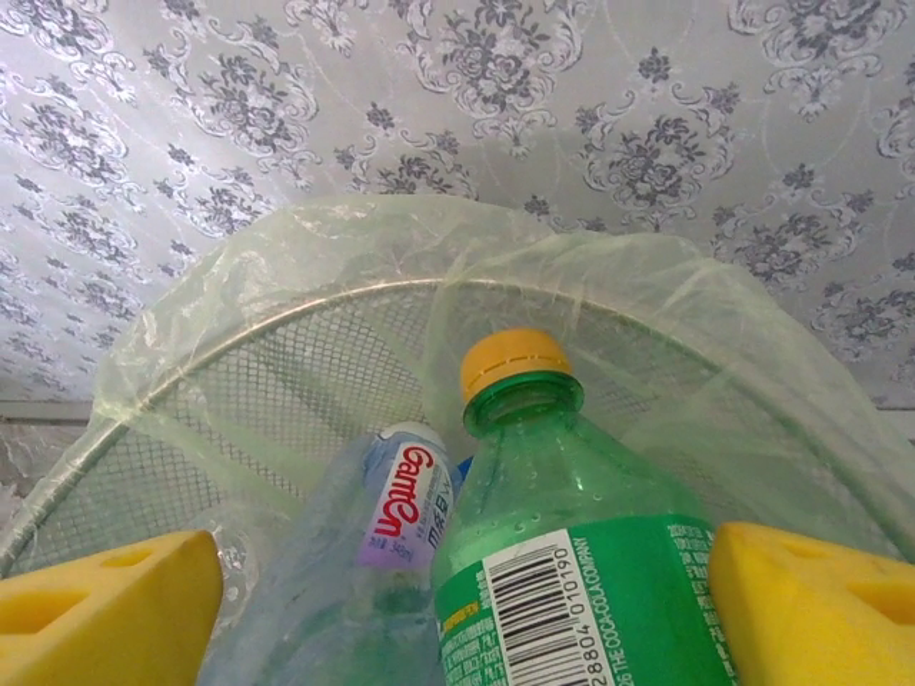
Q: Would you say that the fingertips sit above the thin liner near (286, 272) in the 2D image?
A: No.
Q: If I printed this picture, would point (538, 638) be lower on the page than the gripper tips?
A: Yes.
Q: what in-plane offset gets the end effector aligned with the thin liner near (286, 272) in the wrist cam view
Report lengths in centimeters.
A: 5.7 cm to the left and 1.6 cm up, then it's aligned.
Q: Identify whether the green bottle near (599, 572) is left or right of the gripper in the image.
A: That's right.
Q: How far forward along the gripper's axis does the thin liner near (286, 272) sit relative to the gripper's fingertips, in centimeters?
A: Close to 10.5 cm.
